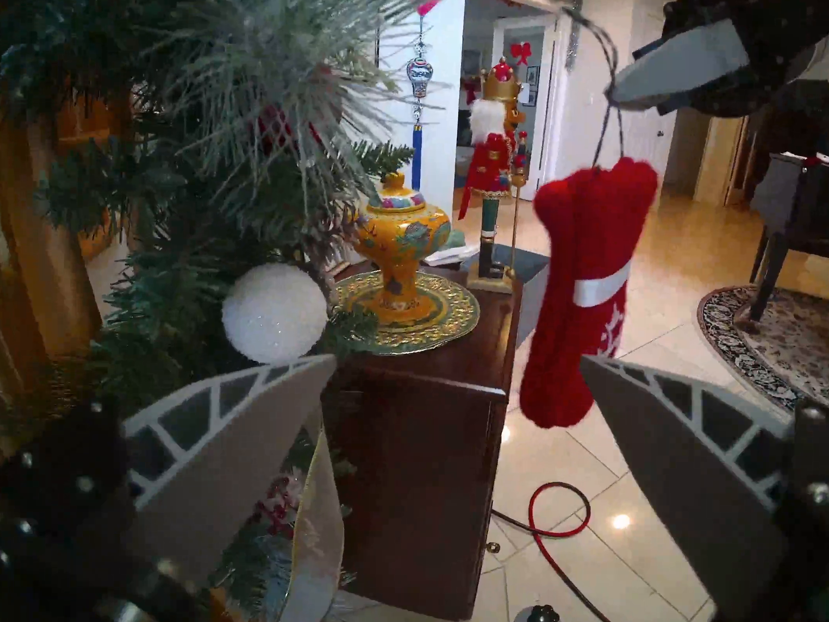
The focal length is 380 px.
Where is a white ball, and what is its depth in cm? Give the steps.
Location: (275, 305)
Opposite edges: (245, 355), (304, 272)
Size in pixels = √((304 − 245)² + (355 − 272)²) = 102 px
Actual size ≈ 6.6 cm
Distance = focal length × actual size / size in pixels = 380 × 6.6 / 102 = 24.6 cm
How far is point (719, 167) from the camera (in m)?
4.40
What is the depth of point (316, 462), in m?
0.28
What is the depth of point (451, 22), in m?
1.74
